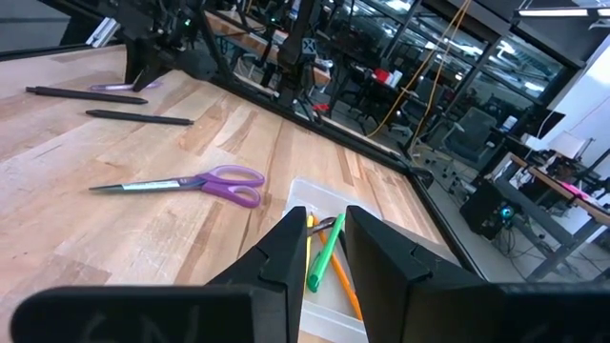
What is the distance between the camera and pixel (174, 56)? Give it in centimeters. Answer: 44.4 centimeters
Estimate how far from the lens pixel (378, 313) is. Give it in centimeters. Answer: 7.4 centimeters
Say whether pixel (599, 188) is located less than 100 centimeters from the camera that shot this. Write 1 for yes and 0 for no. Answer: 0
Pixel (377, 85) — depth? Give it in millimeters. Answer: 3631 millimeters
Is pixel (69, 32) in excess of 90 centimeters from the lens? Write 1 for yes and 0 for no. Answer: 0
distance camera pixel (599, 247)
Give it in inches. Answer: 127.7 inches
